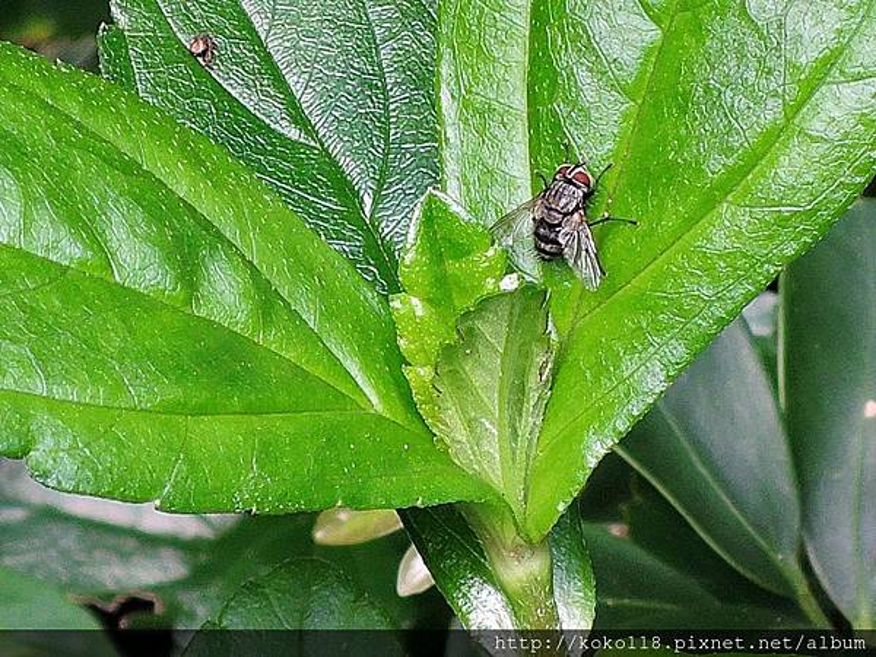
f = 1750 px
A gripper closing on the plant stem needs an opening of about 4 millimetres.
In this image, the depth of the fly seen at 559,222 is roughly 129 millimetres.
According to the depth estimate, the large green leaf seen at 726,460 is 173 millimetres from the camera.
